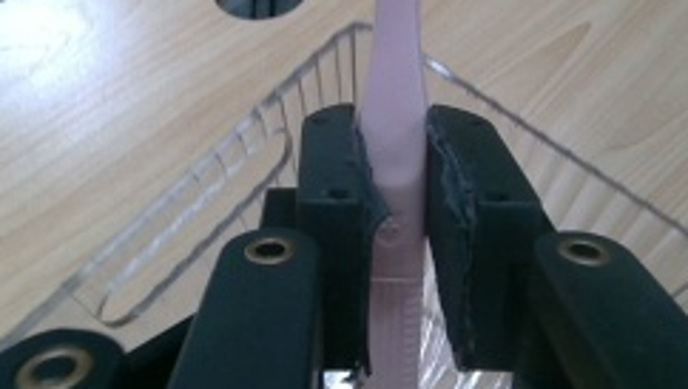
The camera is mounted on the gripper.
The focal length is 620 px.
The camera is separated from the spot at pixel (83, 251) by 0.24 m.
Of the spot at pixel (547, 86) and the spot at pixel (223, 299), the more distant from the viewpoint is the spot at pixel (547, 86).
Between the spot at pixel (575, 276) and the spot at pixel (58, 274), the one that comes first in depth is the spot at pixel (575, 276).
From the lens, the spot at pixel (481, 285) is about 0.08 m away.
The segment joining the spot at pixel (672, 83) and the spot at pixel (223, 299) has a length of 0.27 m.
